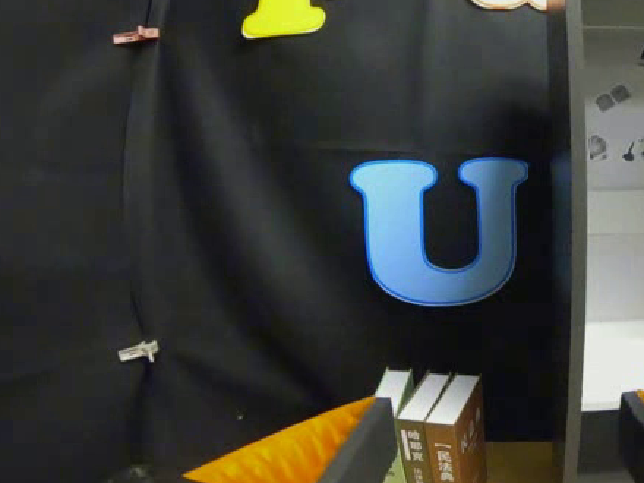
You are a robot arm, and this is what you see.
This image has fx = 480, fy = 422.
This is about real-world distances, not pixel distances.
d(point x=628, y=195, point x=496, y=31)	0.425 meters
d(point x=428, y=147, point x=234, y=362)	0.638 meters
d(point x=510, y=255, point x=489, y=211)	0.101 meters
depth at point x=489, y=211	0.800 meters
